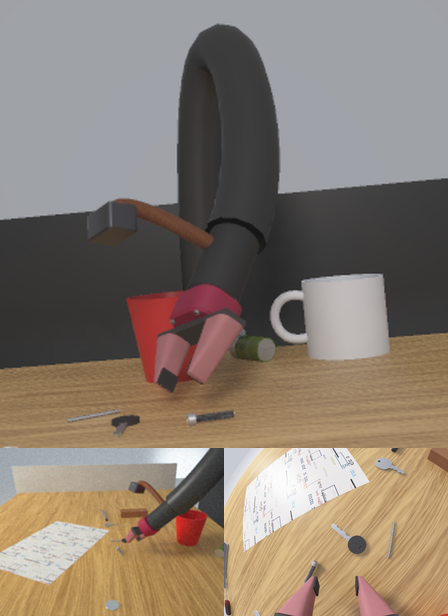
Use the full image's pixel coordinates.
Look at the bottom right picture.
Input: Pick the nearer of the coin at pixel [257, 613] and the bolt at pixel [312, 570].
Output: bolt
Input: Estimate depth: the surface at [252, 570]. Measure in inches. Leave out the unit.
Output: 7.7
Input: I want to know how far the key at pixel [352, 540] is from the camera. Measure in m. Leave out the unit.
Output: 0.138
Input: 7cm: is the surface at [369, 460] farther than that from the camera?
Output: yep
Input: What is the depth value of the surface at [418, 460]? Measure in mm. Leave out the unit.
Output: 132
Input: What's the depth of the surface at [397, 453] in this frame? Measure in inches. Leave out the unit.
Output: 5.7
